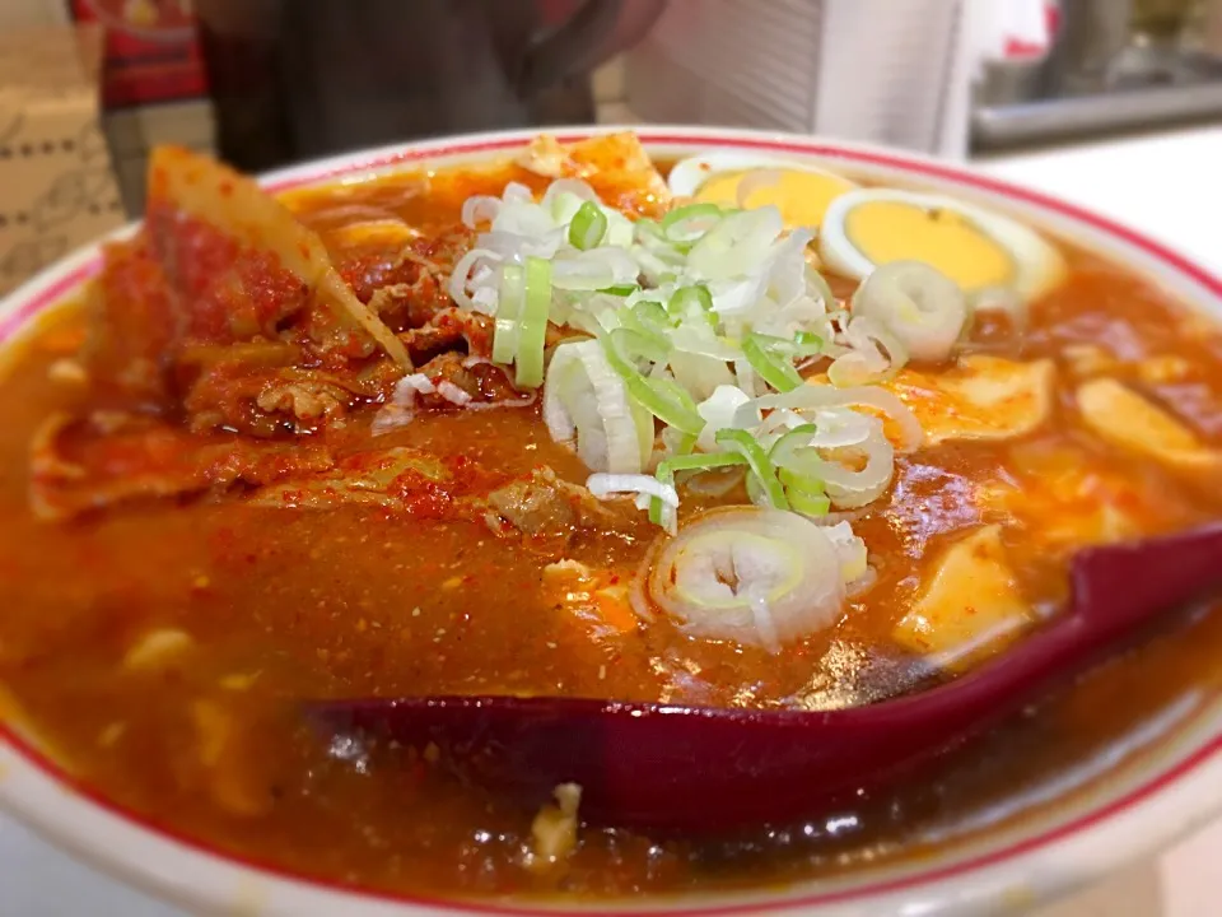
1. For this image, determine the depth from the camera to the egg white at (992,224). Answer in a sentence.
The egg white at (992,224) sits about 31.2 centimetres away.
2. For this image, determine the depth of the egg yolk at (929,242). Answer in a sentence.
The egg yolk at (929,242) sits about 30.6 centimetres away.
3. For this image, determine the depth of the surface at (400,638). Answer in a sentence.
The surface at (400,638) sits about 22.4 centimetres away.
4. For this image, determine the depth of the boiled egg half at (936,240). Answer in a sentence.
The boiled egg half at (936,240) sits about 30.7 centimetres away.
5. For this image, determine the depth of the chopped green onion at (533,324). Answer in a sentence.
The chopped green onion at (533,324) sits about 25.9 centimetres away.
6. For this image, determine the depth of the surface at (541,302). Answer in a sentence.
The surface at (541,302) sits about 25.9 centimetres away.
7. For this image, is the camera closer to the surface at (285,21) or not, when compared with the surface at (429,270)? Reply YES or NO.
NO
